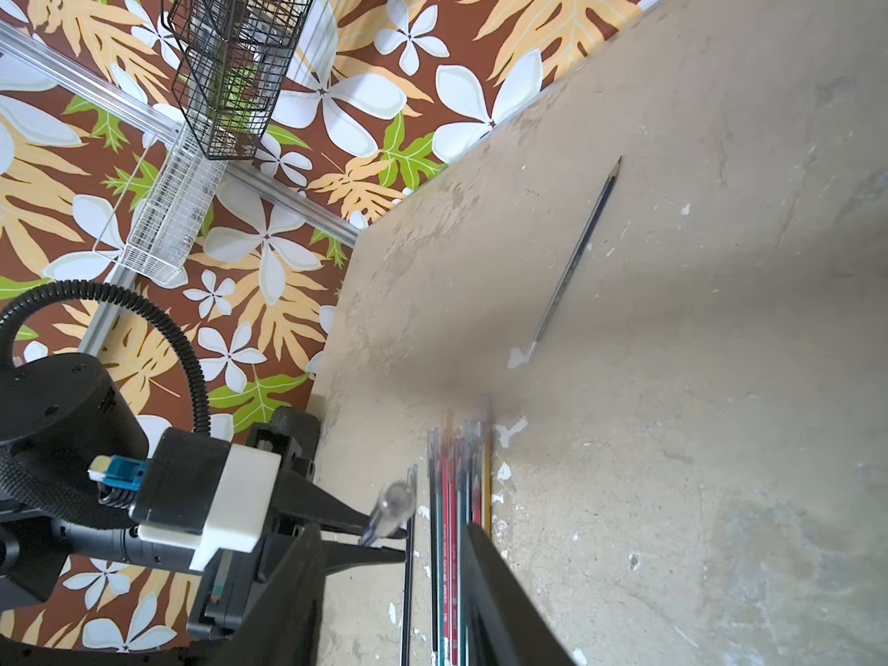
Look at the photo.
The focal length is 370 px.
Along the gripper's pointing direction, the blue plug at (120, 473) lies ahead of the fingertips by 4.4 cm.
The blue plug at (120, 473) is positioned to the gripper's left.
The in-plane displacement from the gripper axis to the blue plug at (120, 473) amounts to 10.6 cm left and 2.3 cm down.
